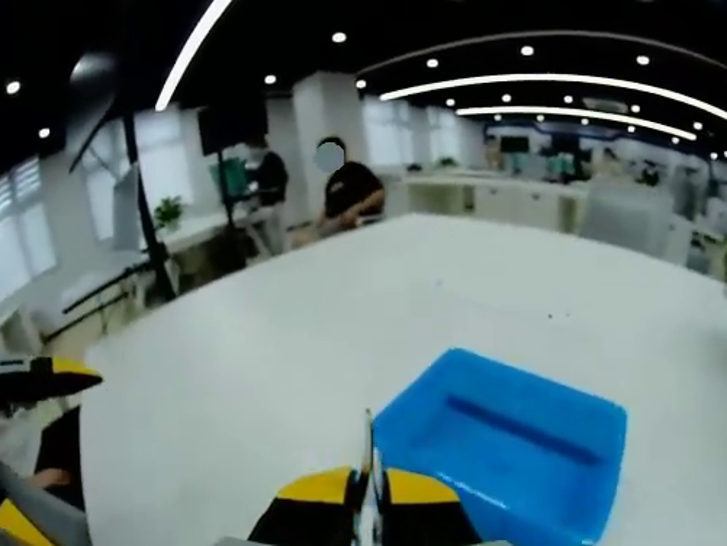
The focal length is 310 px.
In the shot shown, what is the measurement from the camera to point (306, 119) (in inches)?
141.33

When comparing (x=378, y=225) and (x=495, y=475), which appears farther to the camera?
(x=378, y=225)

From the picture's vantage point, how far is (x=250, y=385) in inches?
12.77

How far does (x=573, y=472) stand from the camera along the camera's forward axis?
0.528ft

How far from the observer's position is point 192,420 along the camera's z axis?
272 millimetres

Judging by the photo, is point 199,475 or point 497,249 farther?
point 497,249

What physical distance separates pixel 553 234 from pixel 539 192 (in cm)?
163.5

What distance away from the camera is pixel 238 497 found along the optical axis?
7.25 inches

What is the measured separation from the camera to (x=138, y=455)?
0.713ft

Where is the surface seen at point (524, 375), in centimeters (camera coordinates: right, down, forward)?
(13.1, 7.9, 21.4)

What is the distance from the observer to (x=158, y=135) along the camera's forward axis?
3.117 m

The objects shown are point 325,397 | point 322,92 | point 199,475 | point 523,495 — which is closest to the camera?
point 523,495

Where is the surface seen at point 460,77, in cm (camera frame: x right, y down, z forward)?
(146.7, -309.8, 391.9)

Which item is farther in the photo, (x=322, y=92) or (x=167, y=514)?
(x=322, y=92)

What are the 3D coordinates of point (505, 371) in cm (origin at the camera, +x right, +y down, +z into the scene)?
(11.8, 7.8, 22.5)

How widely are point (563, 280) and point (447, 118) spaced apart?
6.014 meters

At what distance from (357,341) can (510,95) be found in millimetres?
5805

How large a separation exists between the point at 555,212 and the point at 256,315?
7.714ft

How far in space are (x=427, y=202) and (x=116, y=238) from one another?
3154 mm

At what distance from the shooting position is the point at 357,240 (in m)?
0.882

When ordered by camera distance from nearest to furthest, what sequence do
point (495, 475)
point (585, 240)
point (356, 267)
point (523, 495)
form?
1. point (523, 495)
2. point (495, 475)
3. point (356, 267)
4. point (585, 240)

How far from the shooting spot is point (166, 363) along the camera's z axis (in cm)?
38.5

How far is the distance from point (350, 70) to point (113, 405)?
4.475 meters
